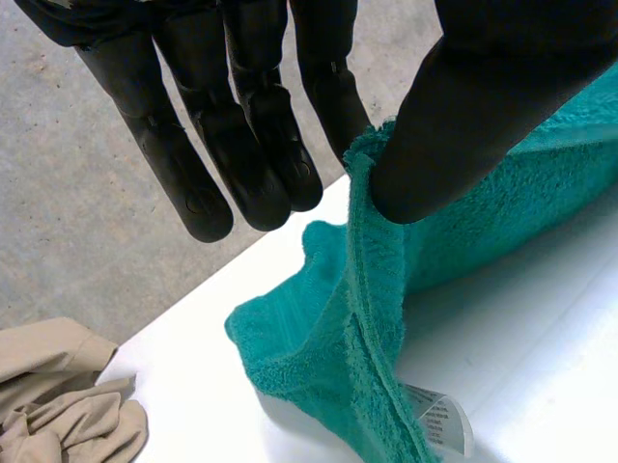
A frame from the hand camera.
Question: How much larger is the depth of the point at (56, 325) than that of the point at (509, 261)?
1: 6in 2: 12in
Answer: 1: 6in

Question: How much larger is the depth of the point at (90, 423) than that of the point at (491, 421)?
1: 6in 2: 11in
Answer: 1: 6in

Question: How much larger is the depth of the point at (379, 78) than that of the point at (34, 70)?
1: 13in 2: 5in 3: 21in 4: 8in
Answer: 4: 8in

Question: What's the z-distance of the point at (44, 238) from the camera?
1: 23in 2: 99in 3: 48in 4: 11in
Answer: 1: 23in

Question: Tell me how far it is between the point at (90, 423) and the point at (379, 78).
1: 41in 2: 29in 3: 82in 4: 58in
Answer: 2: 29in

